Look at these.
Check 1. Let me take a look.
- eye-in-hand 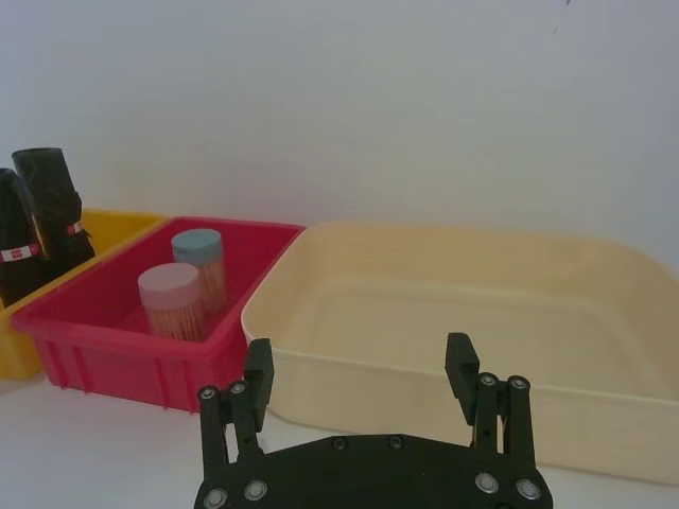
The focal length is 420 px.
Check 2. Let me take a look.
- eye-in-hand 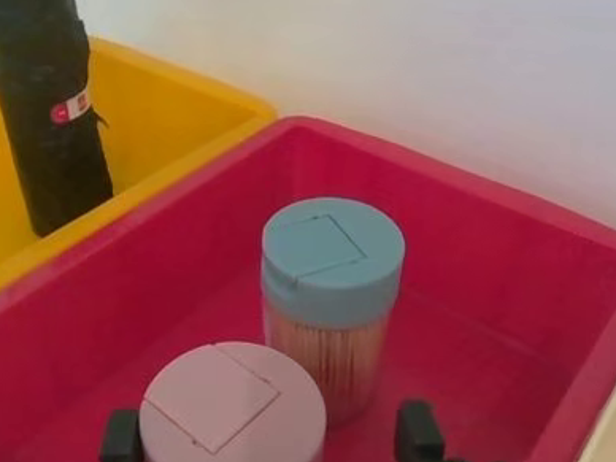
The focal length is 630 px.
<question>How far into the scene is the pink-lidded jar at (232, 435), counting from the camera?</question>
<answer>The camera is 16 centimeters from the pink-lidded jar at (232, 435).</answer>
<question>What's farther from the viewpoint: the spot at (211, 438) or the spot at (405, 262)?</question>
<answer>I think the spot at (405, 262).</answer>
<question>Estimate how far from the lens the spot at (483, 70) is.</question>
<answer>About 33 centimeters.</answer>
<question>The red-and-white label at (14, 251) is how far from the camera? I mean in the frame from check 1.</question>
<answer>I'd say 41 centimeters.</answer>
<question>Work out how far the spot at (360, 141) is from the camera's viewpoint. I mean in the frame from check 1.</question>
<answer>The spot at (360, 141) sits about 51 centimeters away.</answer>
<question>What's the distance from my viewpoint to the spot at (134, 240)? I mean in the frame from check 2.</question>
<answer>It's roughly 25 centimeters from the lens.</answer>
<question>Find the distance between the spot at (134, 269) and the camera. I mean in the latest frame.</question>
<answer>The camera is 25 centimeters from the spot at (134, 269).</answer>
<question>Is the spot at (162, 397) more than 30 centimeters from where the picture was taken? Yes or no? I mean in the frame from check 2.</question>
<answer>no</answer>
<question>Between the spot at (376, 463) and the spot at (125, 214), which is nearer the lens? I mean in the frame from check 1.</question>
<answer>The spot at (376, 463), by the look of it.</answer>
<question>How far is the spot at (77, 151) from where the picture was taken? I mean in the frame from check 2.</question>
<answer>Depth: 31 centimeters.</answer>
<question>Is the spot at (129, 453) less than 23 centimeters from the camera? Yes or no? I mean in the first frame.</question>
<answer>no</answer>
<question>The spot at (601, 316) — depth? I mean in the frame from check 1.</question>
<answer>45 centimeters, roughly.</answer>
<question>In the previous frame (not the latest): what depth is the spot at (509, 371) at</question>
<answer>Approximately 38 centimeters.</answer>
